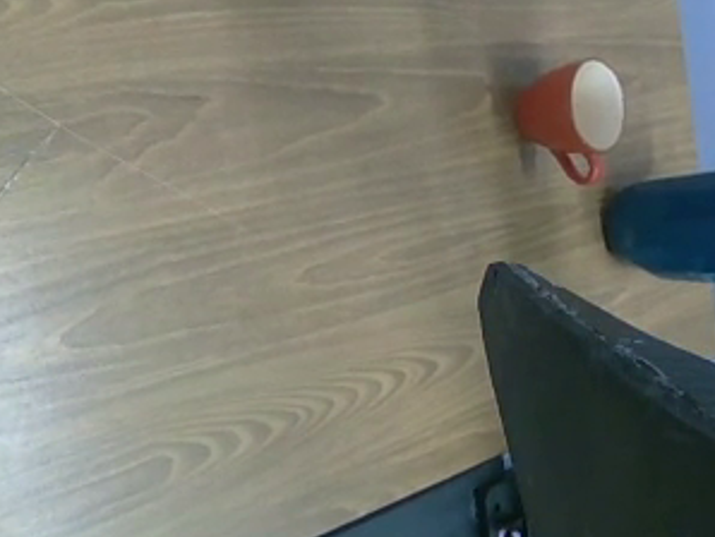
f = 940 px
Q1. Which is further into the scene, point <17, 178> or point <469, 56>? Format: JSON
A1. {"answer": "point <469, 56>"}

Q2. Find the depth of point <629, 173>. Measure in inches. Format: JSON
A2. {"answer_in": 30.8}

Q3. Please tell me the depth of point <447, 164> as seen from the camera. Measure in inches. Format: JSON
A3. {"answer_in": 24.7}

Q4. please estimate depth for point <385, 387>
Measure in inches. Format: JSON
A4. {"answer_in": 23.1}

